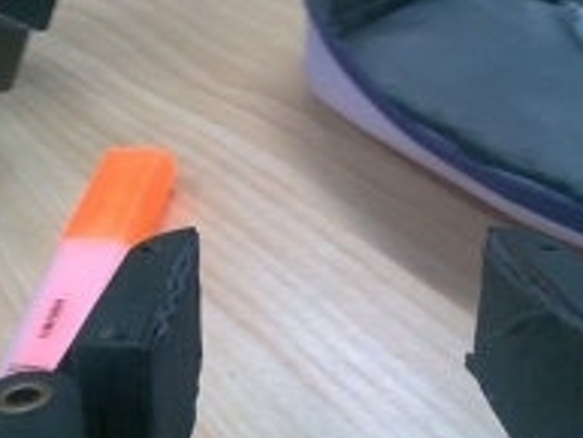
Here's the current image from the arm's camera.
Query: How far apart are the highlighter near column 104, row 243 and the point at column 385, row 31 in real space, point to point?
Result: 13.1 centimeters
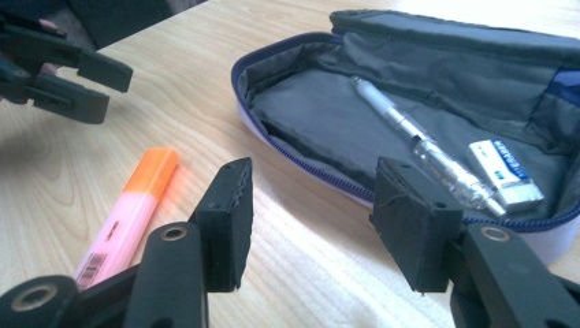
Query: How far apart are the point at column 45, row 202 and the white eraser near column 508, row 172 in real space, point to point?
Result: 30.2 centimeters
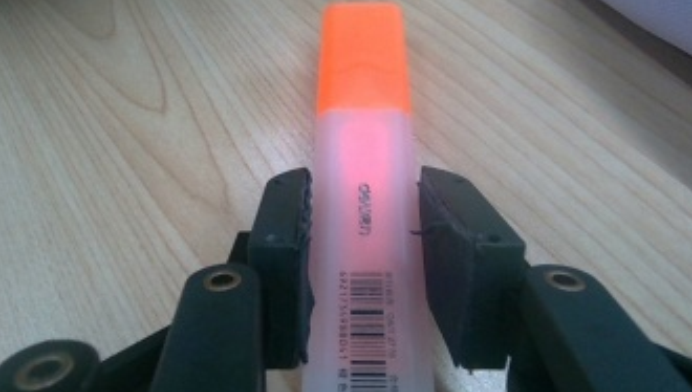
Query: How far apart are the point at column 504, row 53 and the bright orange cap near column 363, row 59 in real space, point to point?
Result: 5.8 centimeters
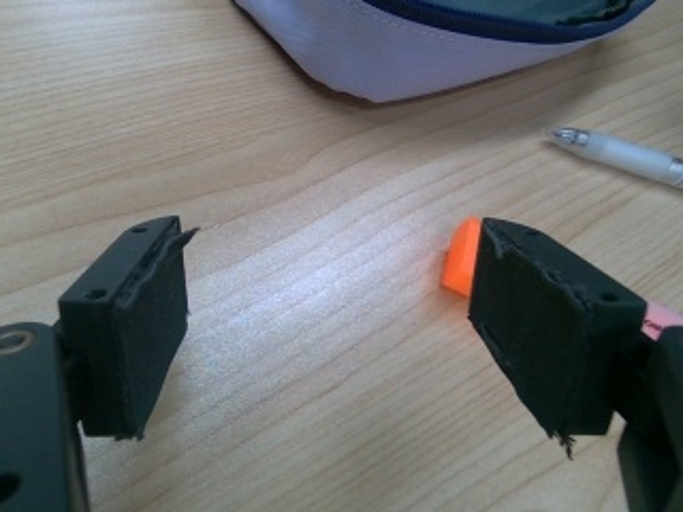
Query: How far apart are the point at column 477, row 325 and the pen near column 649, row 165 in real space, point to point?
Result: 15.4 centimeters
